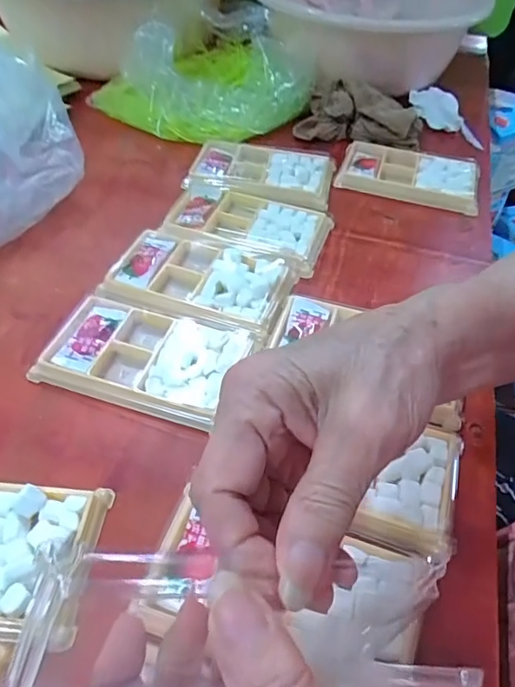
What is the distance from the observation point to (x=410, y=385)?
0.558ft

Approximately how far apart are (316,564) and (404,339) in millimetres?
81

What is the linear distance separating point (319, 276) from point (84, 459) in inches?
8.95

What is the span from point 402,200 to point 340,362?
0.370 metres

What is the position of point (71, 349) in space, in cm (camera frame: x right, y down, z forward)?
(-12.5, 0.4, 34.8)

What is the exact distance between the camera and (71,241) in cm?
42.7

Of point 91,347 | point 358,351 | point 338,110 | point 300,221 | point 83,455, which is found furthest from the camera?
point 338,110

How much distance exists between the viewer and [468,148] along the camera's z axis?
0.577 meters

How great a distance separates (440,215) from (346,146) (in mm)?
143

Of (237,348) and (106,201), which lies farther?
(106,201)

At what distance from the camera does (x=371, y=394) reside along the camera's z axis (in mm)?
165

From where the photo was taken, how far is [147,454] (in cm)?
31.0

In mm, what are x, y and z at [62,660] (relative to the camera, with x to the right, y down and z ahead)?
(-91, 148, 236)

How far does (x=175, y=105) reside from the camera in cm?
53.2

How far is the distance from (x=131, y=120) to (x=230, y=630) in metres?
0.546

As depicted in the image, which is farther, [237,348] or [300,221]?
[300,221]

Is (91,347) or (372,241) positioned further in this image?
(372,241)

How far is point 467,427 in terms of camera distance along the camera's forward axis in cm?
32.6

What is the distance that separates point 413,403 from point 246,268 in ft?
0.838

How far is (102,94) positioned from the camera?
585 millimetres

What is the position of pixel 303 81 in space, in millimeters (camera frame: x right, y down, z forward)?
(49, -276, 554)

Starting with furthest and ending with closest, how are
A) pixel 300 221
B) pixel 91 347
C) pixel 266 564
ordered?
pixel 300 221 → pixel 91 347 → pixel 266 564

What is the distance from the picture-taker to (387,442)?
161 mm
